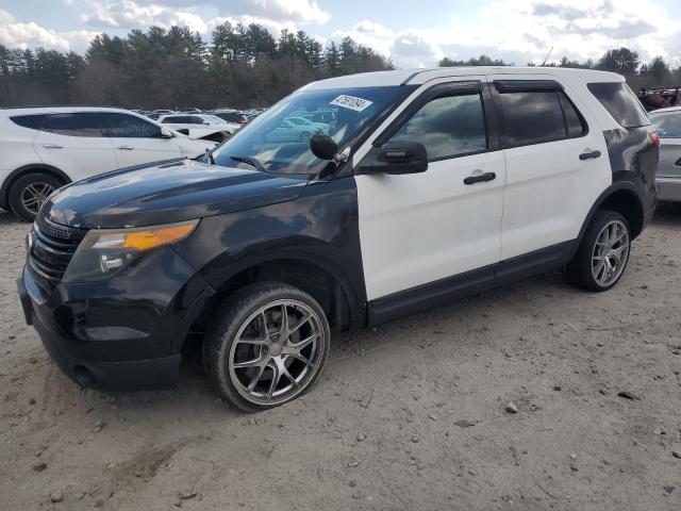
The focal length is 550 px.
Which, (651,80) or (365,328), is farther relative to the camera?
(651,80)

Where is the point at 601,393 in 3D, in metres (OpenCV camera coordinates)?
(1.54, 0.81, 3.26)

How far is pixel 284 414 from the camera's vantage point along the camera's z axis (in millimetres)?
3072

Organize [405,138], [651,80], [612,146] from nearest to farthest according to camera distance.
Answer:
[405,138] < [612,146] < [651,80]

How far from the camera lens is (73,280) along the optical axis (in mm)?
2637

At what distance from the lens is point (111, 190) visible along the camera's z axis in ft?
9.93

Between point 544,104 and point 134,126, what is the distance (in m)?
6.68

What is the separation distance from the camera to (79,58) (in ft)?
259

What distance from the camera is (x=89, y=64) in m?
76.9

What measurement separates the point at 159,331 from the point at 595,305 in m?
3.56

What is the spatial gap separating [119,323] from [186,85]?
74.0 metres

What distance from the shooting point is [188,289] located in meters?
2.69

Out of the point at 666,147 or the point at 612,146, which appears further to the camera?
the point at 666,147

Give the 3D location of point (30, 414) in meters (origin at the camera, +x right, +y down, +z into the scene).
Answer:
(-1.72, 0.88, 3.08)

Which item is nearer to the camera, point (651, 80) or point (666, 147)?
point (666, 147)

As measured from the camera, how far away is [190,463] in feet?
8.79

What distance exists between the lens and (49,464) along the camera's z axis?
2.69 meters

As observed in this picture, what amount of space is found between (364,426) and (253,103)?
7340 cm

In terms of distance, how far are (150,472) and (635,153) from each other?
4.39 metres

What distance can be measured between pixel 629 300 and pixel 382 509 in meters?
3.31

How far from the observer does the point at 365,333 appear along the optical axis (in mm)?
4078

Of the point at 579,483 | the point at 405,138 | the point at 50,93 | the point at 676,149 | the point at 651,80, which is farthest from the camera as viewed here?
the point at 50,93

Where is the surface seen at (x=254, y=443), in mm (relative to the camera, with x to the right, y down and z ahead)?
(-437, 958, 2828)
